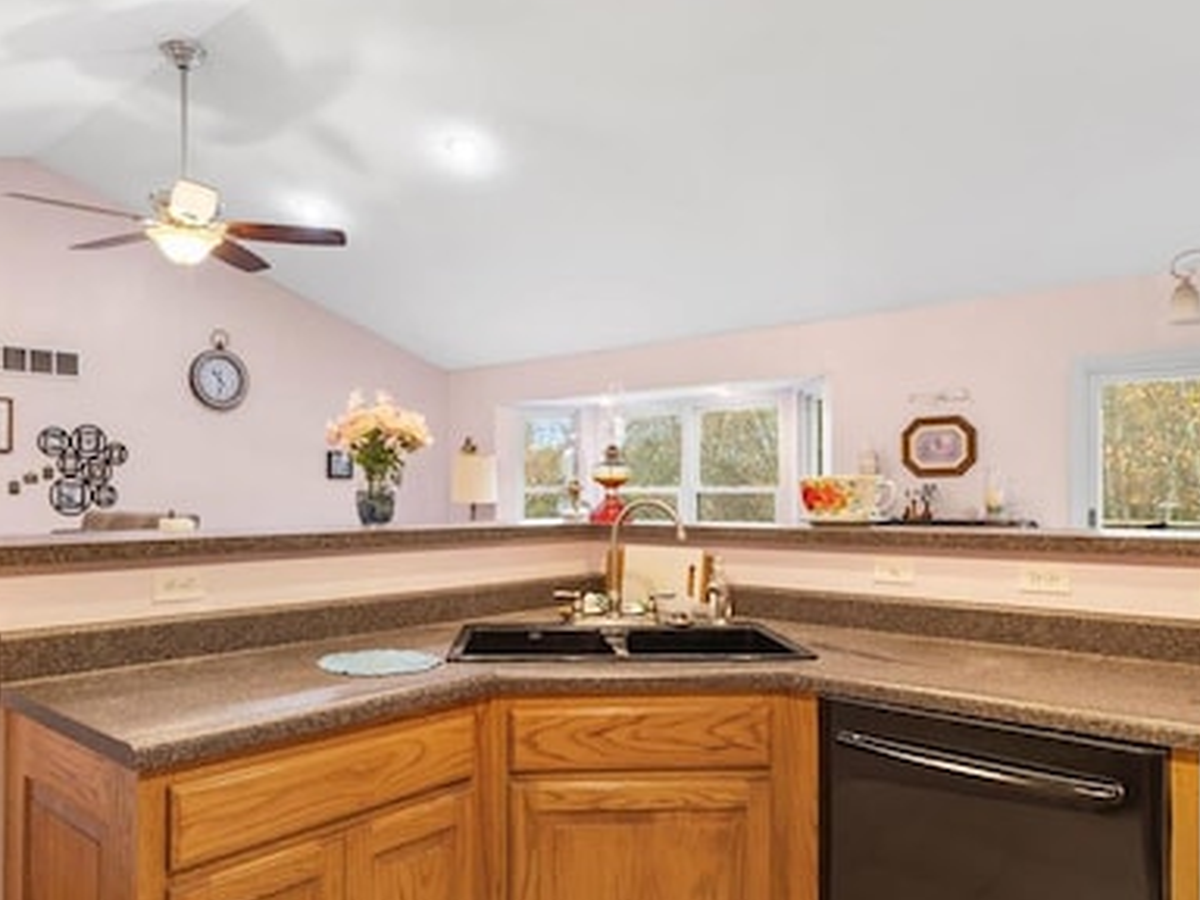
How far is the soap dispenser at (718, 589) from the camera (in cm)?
240.2
